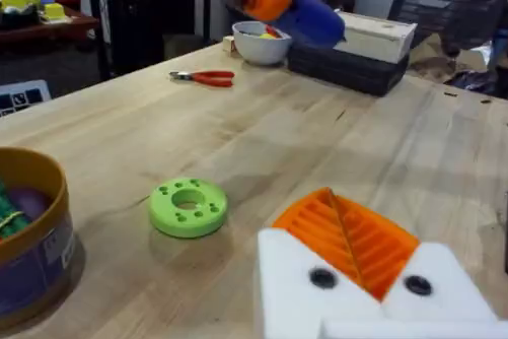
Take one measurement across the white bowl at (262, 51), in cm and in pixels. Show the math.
Real size ≈ 12.5 cm
Opposite edges: (234, 32), (285, 55)
Apparent size = √((285 − 234)² + (55 − 32)²) = 56 px
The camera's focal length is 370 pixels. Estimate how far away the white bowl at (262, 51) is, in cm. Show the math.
Distance from the camera = focal length × real size / apparent size = 370 × 12.5 / 56 = 82.6 cm
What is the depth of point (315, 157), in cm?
54.7
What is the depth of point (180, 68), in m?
0.81
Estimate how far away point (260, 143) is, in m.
0.57
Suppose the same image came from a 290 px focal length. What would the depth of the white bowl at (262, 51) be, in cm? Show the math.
Distance from the camera = focal length × real size / apparent size = 290 × 12.5 / 56 = 64.7 cm
